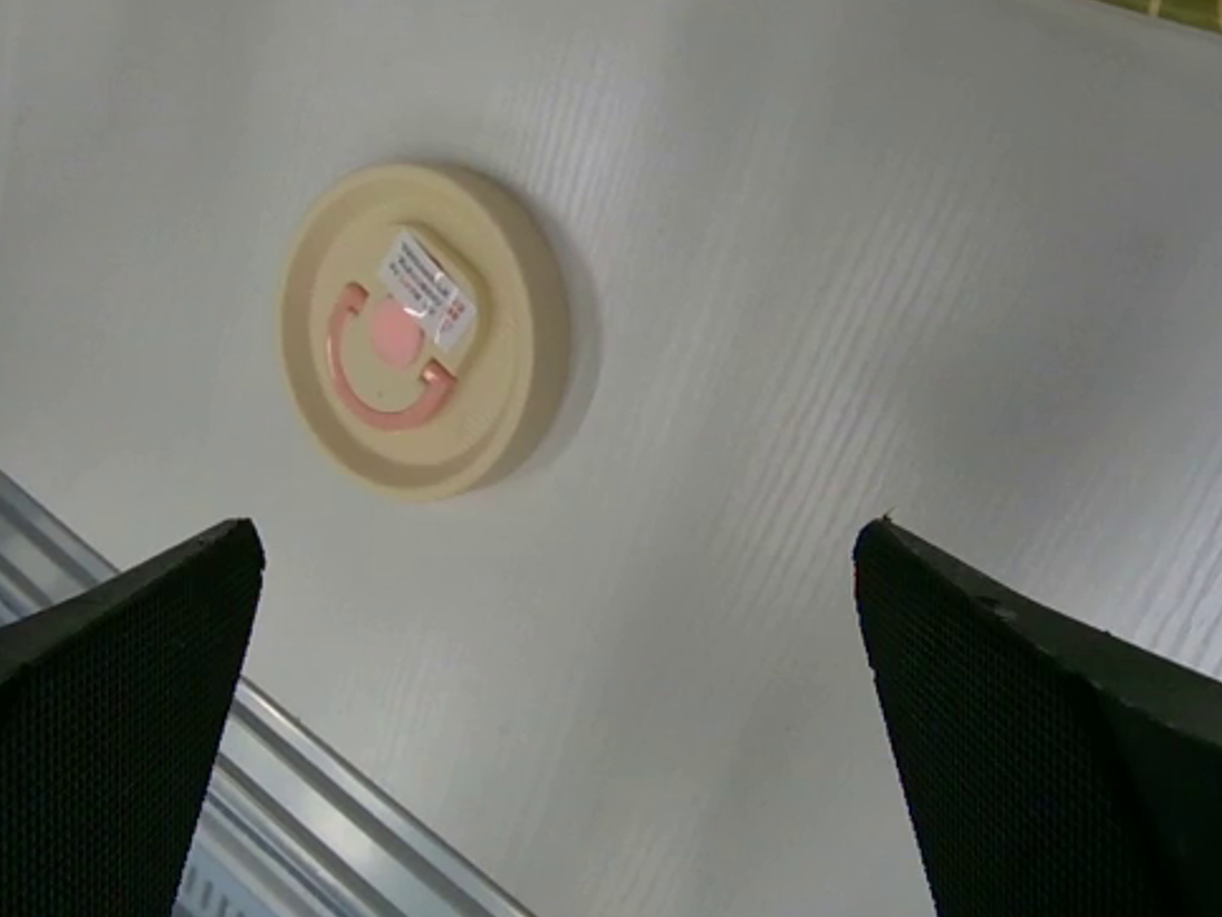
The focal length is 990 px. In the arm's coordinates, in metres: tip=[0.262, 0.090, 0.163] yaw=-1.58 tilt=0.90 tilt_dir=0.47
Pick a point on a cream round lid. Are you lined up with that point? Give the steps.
Cream round lid: at (420, 317)
Spot straight below the gripper: (823, 427)
Gap right in the image ≈ -0.131 m
Gap up in the image ≈ 0.029 m
Image right, in the arm's axes = (cos(yaw), sin(yaw)) = (cos(-1.58), sin(-1.58)) = (-0.009, -1.000)
Image up, in the arm's axes = (-sin(yaw), cos(yaw)) = (1.000, -0.009)
Move = gap right · image right + gap up · image up = -0.131 · (-0.009, -1.000) + 0.029 · (1.000, -0.009) = (0.030, 0.131) m
Target = tip + move = (0.262, 0.090) + (0.030, 0.131) = (0.292, 0.221) m
Distance to move = √(0.030² + 0.131²) = 0.134 m
Lined up (within 0.02 m)? 0.134 ≥ 0.02, so no
